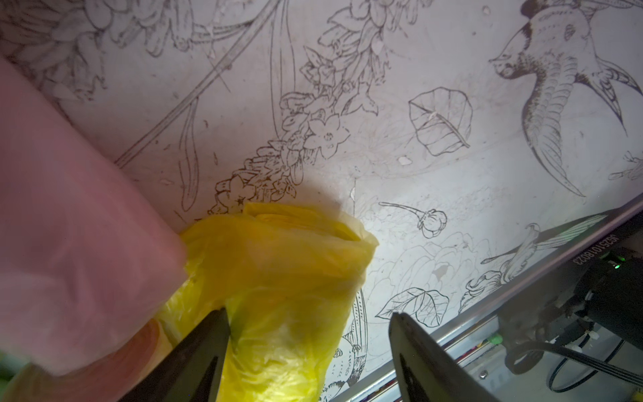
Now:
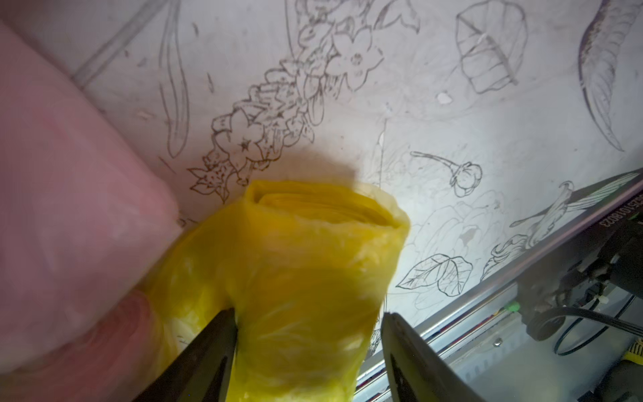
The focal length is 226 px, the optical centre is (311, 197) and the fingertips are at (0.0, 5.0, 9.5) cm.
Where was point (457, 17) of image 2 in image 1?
[409, 102]
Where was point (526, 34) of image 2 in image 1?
[471, 110]
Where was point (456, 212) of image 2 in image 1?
[426, 251]
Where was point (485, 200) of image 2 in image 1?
[452, 240]
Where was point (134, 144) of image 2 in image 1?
[157, 202]
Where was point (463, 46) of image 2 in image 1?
[416, 122]
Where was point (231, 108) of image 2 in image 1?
[231, 175]
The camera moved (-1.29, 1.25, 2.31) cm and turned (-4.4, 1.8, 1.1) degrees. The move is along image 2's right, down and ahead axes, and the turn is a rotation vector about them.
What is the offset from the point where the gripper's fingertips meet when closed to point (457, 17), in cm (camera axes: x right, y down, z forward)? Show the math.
Same point in image 1: (409, 102)
Lens distortion: small
With the camera's turn undone = (409, 102) rotated by (4.4, -1.8, -1.1) degrees = (402, 80)
Shift in y = 80 − 17 = 63 px
Pixels from centre = 80 − 197 = -117 px
Depth = (focal length × move down − pixels from centre × move ahead) / shift = (226 × 1.25 − (-117) × 2.31) / 63 = (282.5 − (-270.27)) / 63 = 552.77 / 63 = 8.8 cm
Right of the camera ≈ 5.7 cm
Down from the camera ≈ -6.6 cm
From the fingertips = (right, down, depth) − fingertips = (5.7, -6.6, 8.8) − (0.0, 5.0, 9.5) = (5.7, -11.6, -0.7) cm
Is that point where the fingertips would close? no
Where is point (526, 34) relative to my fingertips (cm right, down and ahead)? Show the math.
Same point in image 1: (471, 110)
Lens distortion: small
With the camera's turn undone = (471, 110) rotated by (4.4, -1.8, -1.1) degrees = (464, 89)
Shift in x = 464 − 526 = -62 px
Pixels from centre = 464 − 311 = 153 px
Depth = (focal length × move right − pixels from centre × move ahead) / shift = (226 × (-1.29) − 153 × 2.31) / (-62) = (-291.54 − 353.43) / (-62) = -644.97 / (-62) = 10.4 cm
Right of the camera ≈ 10.0 cm
Down from the camera ≈ -7.0 cm
From the fingertips = (right, down, depth) − fingertips = (10.0, -7.0, 10.4) − (0.0, 5.0, 9.5) = (10.0, -12.0, 0.9) cm
Is that point where the fingertips would close? no
